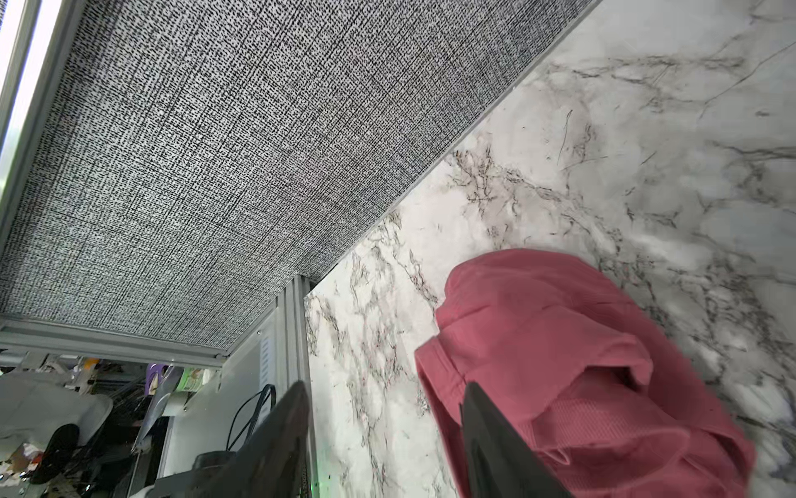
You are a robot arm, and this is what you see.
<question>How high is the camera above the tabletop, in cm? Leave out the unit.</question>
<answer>26.9</answer>
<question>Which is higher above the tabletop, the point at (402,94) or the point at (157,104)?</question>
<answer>point at (157,104)</answer>
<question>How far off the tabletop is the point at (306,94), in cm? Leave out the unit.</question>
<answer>16.7</answer>
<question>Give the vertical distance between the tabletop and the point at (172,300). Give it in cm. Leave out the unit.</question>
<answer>15.3</answer>
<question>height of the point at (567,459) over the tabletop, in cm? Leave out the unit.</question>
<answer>5.3</answer>
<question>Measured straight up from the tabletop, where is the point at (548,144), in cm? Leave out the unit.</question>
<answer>0.0</answer>
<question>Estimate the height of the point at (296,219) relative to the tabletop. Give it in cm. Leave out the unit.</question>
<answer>7.0</answer>
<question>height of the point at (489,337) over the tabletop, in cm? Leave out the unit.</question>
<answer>8.7</answer>
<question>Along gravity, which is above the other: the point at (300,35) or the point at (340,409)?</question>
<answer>point at (300,35)</answer>
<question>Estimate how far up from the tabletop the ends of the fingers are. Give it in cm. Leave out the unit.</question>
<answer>19.0</answer>
